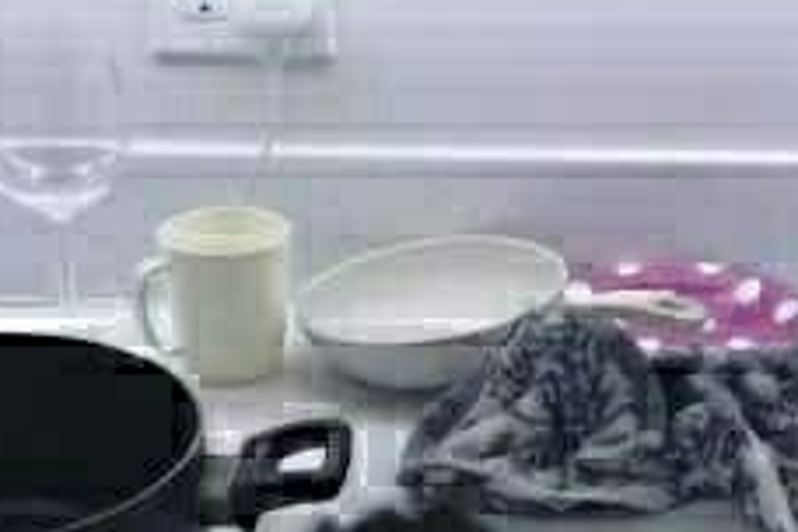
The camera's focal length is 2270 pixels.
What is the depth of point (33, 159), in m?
1.191
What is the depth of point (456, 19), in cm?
130.4
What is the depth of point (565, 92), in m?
1.319
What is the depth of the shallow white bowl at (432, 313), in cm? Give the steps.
True size ≈ 15.1 cm
Edge pixels: (310, 344), (565, 280)
Size in pixels = √((565 − 310)² + (344 − 280)²) = 263 px
Depth = focal length × true size ÷ size in pixels = 2270 × 15.1 ÷ 263 = 130.3 cm
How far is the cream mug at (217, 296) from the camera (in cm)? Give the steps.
True size ≈ 10.2 cm
Edge pixels: (217, 204), (217, 383)
Size in pixels = 383 − 204 = 179 px
Depth = focal length × true size ÷ size in pixels = 2270 × 10.2 ÷ 179 = 129.4 cm
